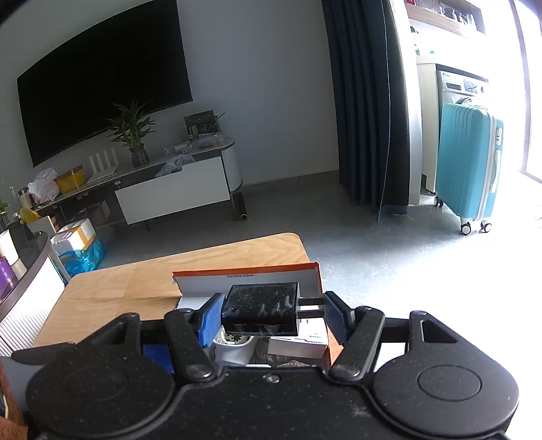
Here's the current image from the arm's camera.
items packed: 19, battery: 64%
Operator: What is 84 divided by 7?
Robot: 12
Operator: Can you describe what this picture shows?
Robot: A black gripper holds a dark object with a clear, shiny surface above an open box on a wooden table, in a room with a wall-mounted screen, a dark curtain and a light blue suitcase.
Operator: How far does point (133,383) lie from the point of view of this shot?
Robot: 4.6 centimeters.
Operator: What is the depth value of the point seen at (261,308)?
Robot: 12.3 centimeters.
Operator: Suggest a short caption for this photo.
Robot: Gripper holding an object over a box
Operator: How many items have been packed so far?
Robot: 19 items have been packed so far.
